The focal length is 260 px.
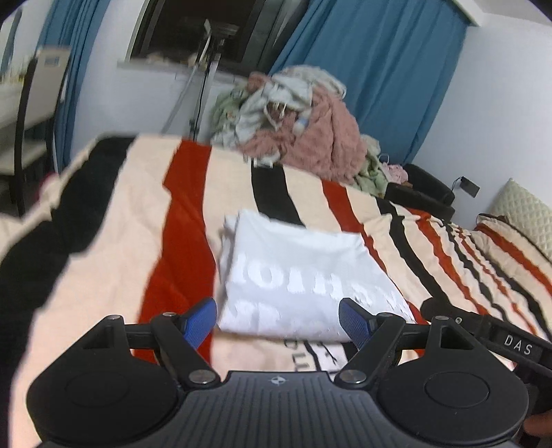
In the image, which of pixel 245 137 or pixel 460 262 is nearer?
pixel 460 262

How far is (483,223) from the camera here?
3.871 ft

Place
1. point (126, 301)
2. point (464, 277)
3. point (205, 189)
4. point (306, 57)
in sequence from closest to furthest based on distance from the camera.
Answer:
point (126, 301), point (205, 189), point (464, 277), point (306, 57)

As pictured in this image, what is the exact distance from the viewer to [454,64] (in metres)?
1.50

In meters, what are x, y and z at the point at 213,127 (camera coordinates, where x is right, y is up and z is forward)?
(-0.405, 0.683, 1.425)

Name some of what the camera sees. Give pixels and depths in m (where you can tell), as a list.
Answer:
- pillow (524,214)
- striped bedspread (120,241): 0.278 m

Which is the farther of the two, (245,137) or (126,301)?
(245,137)

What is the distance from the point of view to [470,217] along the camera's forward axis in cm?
148.7

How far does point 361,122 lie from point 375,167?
1.721 feet

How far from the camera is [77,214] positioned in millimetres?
272

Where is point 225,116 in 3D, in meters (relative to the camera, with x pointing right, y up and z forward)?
(-0.310, 0.700, 1.326)

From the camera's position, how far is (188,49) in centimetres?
132.4

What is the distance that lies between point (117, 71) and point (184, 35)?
1.681 ft

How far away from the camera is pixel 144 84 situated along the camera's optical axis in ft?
4.21

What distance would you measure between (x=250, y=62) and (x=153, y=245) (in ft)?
5.73

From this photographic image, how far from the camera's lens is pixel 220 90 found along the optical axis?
137.5 centimetres

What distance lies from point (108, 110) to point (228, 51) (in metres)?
0.93

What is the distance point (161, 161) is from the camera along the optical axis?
0.48 m
